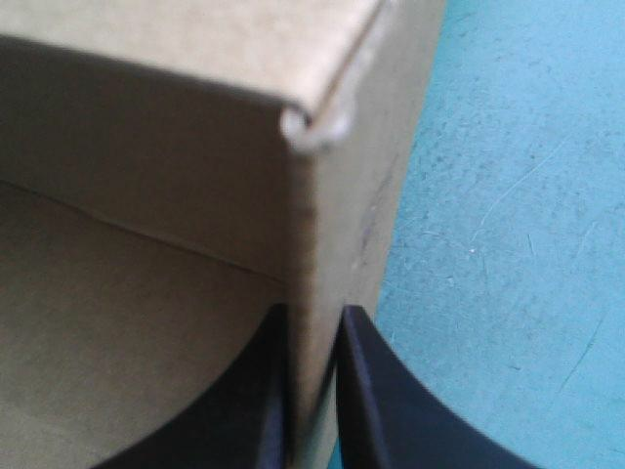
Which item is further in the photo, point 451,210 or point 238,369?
point 451,210

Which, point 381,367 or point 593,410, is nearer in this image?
point 381,367

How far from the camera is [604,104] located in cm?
29.5

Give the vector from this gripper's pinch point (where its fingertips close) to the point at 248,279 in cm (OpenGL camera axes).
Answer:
(-3.0, 0.0, -10.2)

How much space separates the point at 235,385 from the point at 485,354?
17.9 centimetres

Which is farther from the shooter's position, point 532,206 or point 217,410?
point 532,206

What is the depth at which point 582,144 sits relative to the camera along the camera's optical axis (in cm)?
28.2

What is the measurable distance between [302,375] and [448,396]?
0.155 meters

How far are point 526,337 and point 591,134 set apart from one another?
0.133 m

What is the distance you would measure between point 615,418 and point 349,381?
18.2cm

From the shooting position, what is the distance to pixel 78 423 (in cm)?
20.0

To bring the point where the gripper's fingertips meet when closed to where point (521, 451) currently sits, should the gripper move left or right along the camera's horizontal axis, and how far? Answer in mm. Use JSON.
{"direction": "right", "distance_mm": 89}

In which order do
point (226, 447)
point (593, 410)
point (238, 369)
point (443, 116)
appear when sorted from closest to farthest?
point (226, 447), point (238, 369), point (593, 410), point (443, 116)

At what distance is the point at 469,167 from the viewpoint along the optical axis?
0.913 feet

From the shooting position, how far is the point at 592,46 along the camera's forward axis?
31.8 centimetres

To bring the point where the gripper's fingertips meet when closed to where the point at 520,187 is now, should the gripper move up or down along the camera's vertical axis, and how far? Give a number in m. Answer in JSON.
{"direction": "up", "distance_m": 0.046}

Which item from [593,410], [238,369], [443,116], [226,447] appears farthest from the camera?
[443,116]

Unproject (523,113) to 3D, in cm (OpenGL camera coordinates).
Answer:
(12.9, 5.9, -29.5)

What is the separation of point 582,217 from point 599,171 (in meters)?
0.033

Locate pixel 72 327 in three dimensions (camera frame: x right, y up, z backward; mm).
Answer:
(-106, -52, -217)

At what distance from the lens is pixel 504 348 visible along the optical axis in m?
0.229

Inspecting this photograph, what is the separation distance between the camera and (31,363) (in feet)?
0.692

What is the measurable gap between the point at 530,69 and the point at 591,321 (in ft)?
0.537

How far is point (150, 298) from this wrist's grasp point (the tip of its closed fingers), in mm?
123

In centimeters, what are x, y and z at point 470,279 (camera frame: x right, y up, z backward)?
(8.1, -3.5, -24.6)

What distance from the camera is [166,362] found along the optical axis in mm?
209

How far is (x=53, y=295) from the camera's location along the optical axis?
0.223 meters
